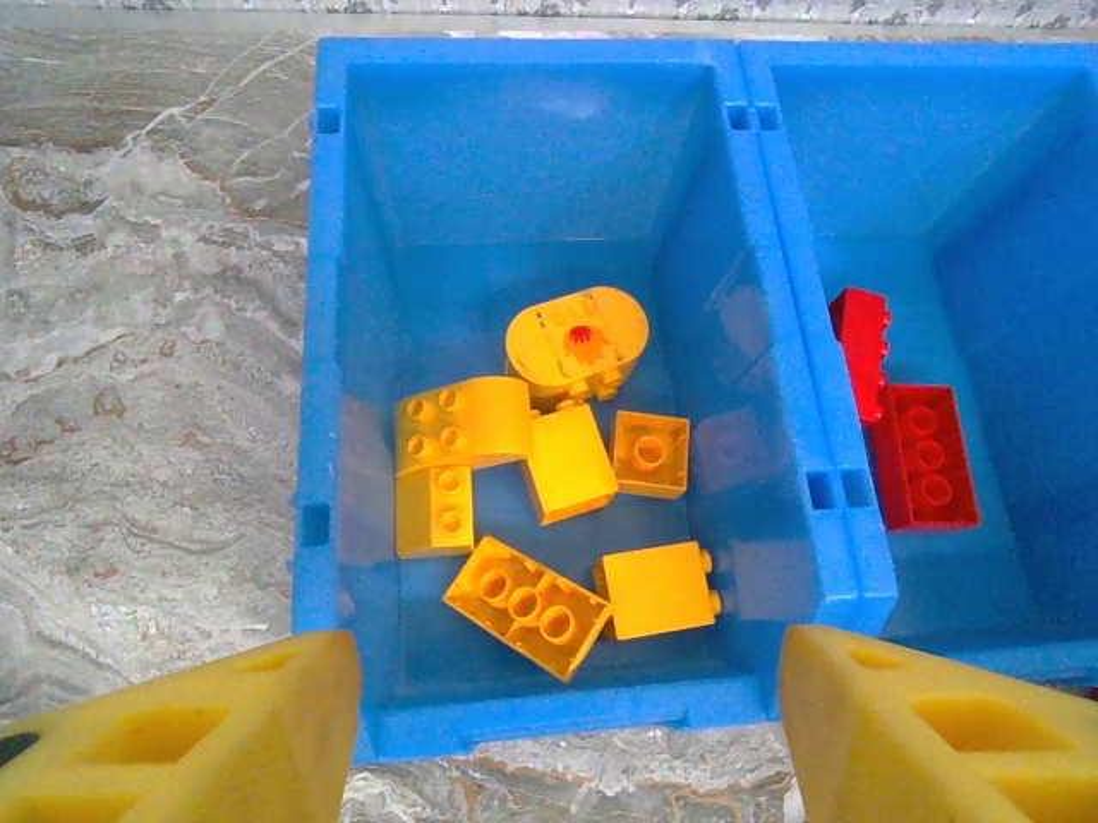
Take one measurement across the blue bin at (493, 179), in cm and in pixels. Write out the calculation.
Real size ≈ 23.7 cm
Edges: (534, 43), (607, 726)
Size in pixels = √((607 − 534)² + (726 − 43)²) = 687 px
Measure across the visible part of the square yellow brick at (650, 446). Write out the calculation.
Real size ≈ 3.5 cm
Edges: (648, 494), (652, 415)
Size in pixels = √((652 − 648)² + (494 − 415)²) = 79 px
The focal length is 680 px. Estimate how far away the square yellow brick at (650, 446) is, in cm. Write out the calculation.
Depth = focal length × real size / size in pixels = 680 × 3.5 / 79 = 30.1 cm
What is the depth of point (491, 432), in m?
0.261
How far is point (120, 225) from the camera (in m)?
0.328
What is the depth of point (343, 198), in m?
0.215
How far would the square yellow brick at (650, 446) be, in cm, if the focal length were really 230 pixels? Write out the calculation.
Depth = focal length × real size / size in pixels = 230 × 3.5 / 79 = 10.2 cm
